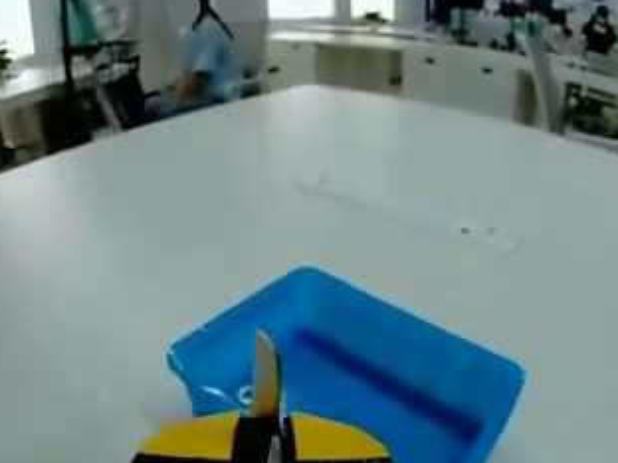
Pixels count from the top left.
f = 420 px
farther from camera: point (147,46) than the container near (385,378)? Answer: yes
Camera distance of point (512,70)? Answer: Depth: 2145 mm.
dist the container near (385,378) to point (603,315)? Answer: About 227 mm.
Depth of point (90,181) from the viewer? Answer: 558 mm, roughly.
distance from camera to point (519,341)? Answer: Estimated at 294 mm.
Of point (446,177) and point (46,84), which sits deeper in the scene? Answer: That's point (46,84).
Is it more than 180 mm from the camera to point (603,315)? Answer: yes
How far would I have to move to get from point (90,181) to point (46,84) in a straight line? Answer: Close to 1696 mm.
